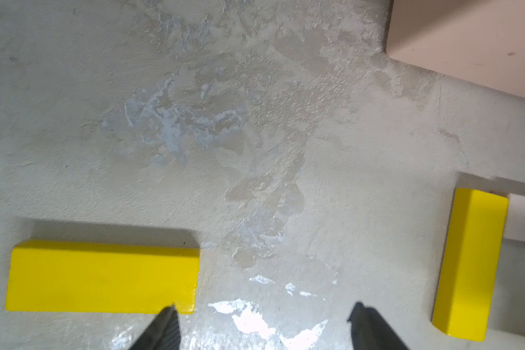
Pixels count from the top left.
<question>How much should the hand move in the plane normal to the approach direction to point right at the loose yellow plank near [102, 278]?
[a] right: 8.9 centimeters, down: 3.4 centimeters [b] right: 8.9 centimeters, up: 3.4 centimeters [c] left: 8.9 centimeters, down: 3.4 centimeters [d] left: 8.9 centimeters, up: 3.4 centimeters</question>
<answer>[c] left: 8.9 centimeters, down: 3.4 centimeters</answer>
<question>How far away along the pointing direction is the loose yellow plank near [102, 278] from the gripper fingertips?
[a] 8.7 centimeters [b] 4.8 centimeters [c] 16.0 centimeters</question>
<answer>[b] 4.8 centimeters</answer>
